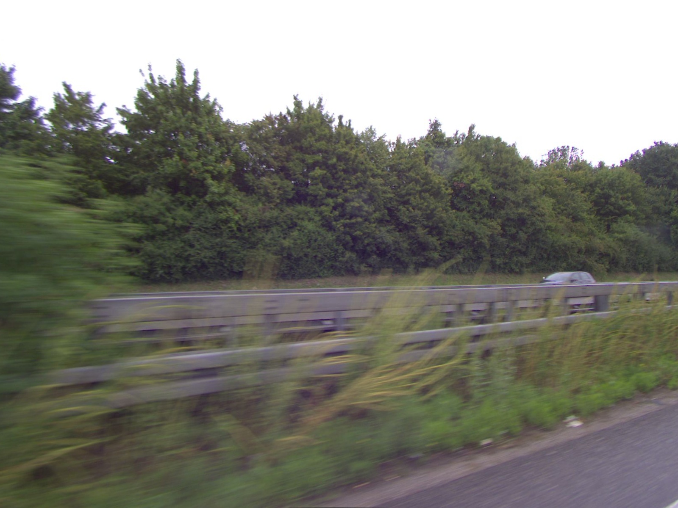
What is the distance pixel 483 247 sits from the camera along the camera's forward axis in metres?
38.7

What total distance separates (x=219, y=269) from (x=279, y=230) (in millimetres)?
4659

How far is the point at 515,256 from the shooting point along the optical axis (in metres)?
40.5

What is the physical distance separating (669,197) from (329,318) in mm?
70499

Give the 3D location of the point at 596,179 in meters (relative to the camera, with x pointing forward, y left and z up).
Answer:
(54.75, -33.65, 9.34)

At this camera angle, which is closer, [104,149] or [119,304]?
[119,304]

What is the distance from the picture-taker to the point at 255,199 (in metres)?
28.4

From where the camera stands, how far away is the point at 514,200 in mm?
40596

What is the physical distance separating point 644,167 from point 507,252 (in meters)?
38.0

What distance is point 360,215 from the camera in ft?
102

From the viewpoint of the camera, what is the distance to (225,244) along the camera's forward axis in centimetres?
2615

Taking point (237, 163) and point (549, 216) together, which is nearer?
point (237, 163)

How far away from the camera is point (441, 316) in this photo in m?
4.72

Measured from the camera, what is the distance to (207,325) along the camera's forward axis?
16.1 feet

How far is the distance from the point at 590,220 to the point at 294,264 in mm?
42200

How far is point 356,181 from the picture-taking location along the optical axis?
32013 millimetres

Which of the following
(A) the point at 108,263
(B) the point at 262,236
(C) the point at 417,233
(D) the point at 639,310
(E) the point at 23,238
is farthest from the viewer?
(C) the point at 417,233

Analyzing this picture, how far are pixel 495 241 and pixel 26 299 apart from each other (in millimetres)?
40043

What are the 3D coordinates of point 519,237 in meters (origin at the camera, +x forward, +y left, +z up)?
(39.61, -17.11, 1.48)

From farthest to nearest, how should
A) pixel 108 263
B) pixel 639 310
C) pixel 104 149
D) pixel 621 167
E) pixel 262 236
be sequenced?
1. pixel 621 167
2. pixel 262 236
3. pixel 104 149
4. pixel 639 310
5. pixel 108 263

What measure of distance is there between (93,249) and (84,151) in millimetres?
26272

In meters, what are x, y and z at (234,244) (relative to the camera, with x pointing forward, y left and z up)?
(26.58, 6.69, 0.56)

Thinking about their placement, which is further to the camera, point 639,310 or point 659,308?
point 659,308
